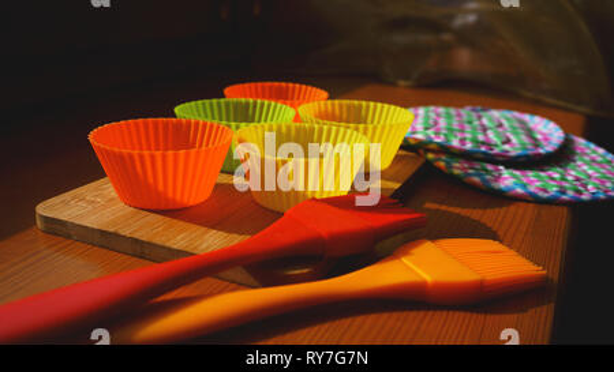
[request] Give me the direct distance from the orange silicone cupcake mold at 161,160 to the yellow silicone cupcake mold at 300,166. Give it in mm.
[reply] 66 millimetres
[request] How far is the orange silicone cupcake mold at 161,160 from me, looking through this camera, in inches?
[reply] 14.5 inches
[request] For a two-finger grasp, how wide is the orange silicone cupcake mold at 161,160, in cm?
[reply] 6.2 centimetres
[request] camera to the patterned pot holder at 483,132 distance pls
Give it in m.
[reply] 0.554 metres
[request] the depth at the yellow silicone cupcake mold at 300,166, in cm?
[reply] 37.5 centimetres
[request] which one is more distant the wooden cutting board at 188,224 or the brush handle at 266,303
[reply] The wooden cutting board
